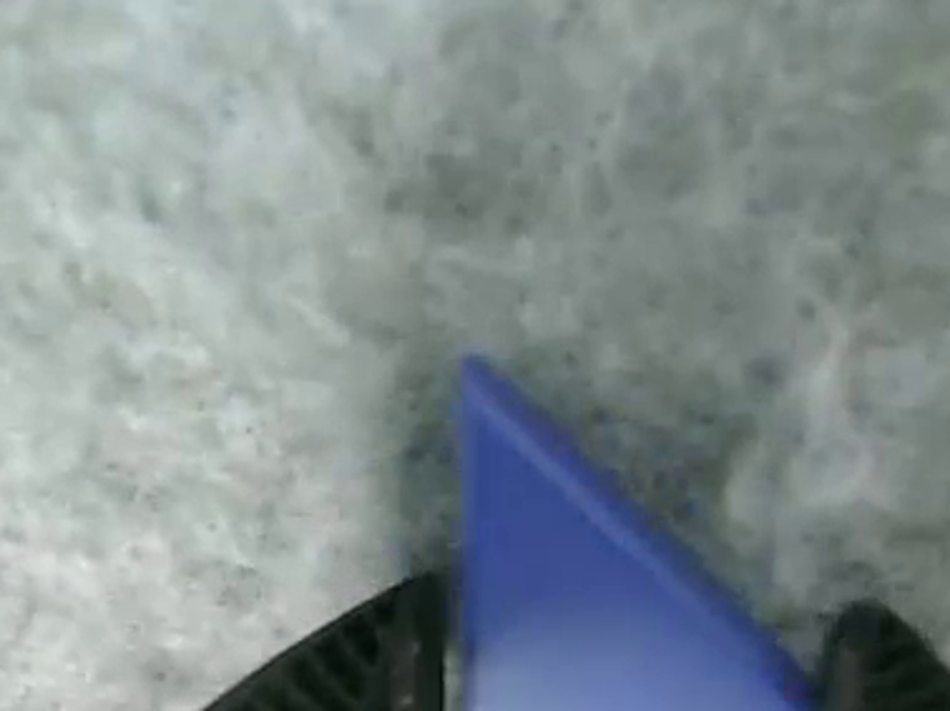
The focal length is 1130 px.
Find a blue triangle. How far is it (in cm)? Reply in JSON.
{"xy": [591, 651], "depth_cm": 11.4}
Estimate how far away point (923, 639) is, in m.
0.120
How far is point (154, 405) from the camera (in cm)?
11.2
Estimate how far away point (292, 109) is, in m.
0.100
